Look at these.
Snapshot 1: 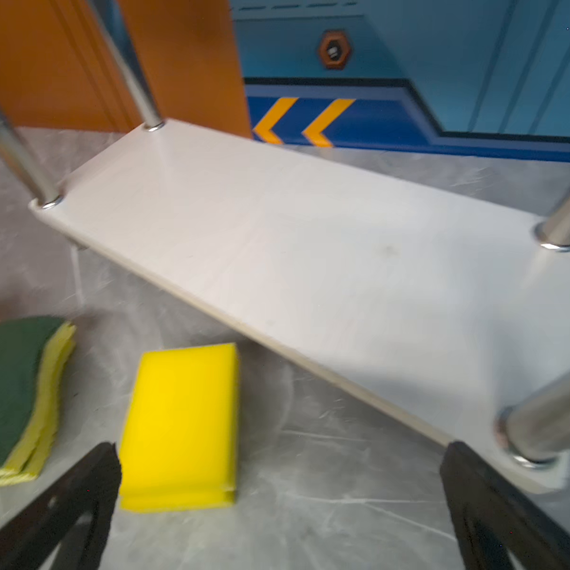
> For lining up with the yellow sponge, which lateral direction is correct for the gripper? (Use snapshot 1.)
left
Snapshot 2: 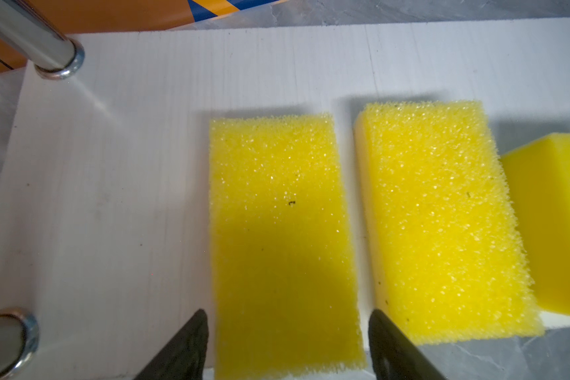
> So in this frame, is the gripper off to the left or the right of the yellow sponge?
left
